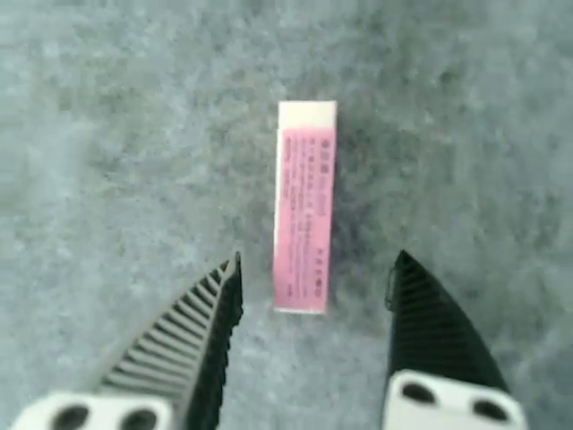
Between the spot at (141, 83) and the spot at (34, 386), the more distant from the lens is the spot at (34, 386).
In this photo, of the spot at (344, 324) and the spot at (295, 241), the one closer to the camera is the spot at (295, 241).
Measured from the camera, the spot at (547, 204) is 125 mm away.
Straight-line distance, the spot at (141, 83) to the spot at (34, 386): 120 mm.
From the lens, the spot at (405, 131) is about 125 mm away.
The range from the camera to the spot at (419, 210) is 128 mm.
